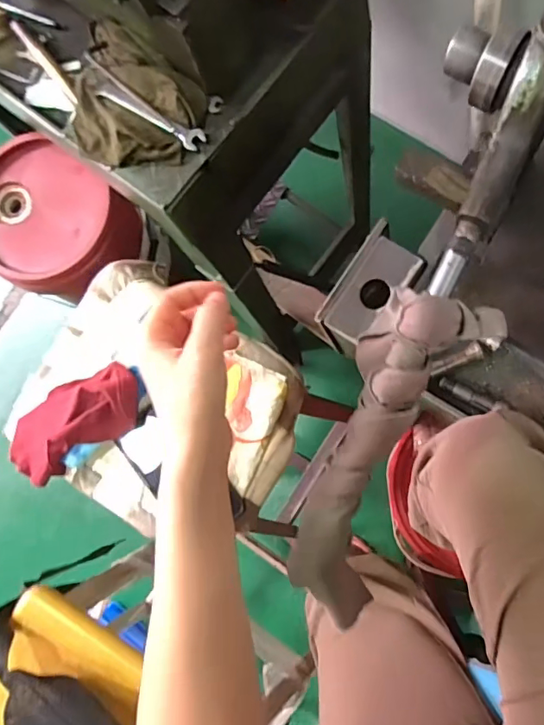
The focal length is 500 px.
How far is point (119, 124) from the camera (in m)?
0.541
